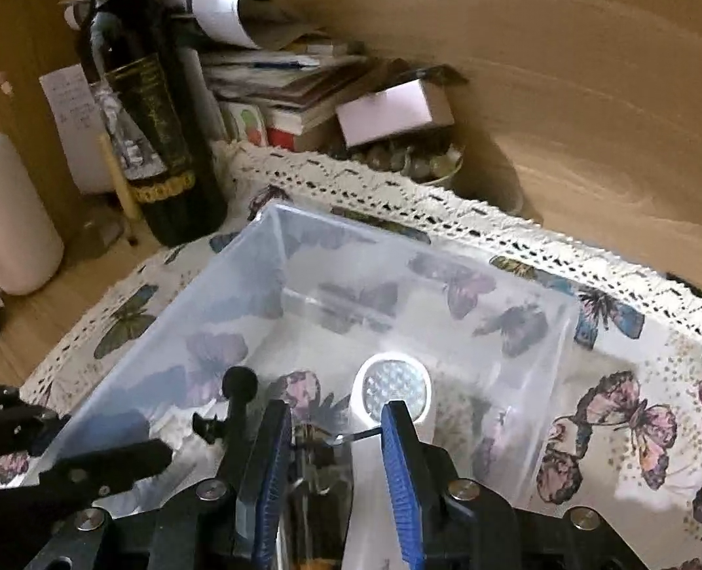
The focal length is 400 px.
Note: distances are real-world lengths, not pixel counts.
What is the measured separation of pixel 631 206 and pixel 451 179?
163 millimetres

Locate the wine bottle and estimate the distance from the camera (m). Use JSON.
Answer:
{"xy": [146, 99], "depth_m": 0.236}

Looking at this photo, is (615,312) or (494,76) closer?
(615,312)

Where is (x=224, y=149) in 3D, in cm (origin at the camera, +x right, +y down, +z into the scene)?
(-10.2, -11.3, 30.9)

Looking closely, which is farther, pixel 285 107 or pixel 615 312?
pixel 285 107

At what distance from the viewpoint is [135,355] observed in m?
0.149

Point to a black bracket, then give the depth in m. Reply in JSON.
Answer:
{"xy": [238, 400], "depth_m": 0.194}

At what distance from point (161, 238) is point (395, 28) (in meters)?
0.271

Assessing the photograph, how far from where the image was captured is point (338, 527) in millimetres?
146

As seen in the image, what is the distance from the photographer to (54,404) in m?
0.209

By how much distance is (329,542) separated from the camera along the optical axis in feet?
0.463

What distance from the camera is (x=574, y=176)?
0.299m

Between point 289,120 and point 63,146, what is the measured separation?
0.255 metres

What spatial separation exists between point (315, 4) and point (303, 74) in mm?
128

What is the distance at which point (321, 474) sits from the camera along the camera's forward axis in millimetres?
161

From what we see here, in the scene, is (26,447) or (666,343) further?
(666,343)

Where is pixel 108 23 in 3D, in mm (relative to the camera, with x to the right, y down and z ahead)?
(-162, -186, 198)

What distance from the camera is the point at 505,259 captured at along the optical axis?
0.277 metres

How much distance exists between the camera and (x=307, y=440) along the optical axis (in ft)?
0.576
